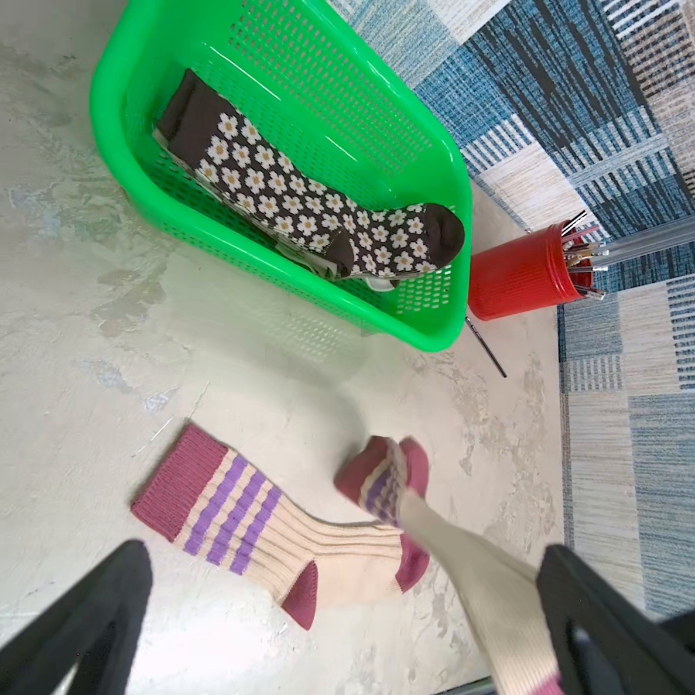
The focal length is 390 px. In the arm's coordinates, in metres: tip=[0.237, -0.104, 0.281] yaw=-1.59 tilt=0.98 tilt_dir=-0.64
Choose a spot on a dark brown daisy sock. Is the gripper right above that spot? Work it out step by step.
Dark brown daisy sock: at (299, 201)
Spot straight below the gripper: (122, 494)
Error right in the picture ≈ 0.107 m
Error up in the picture ≈ 0.251 m
Picture right, in the arm's axes = (cos(yaw), sin(yaw)) = (cos(-1.59), sin(-1.59)) = (-0.019, -1.000)
Picture up, in the arm's axes = (-sin(yaw), cos(yaw)) = (1.000, -0.019)
Move = error right × picture right + error up × picture up = 0.107 × (-0.019, -1.000) + 0.251 × (1.000, -0.019) = (0.249, -0.112) m
New position = tip + move = (0.237, -0.104) + (0.249, -0.112) = (0.486, -0.216) m
Length of the move = √(0.249² + (-0.112)²) = 0.273 m
Lined up (within 0.02 m)? 0.273 ≥ 0.02, so no
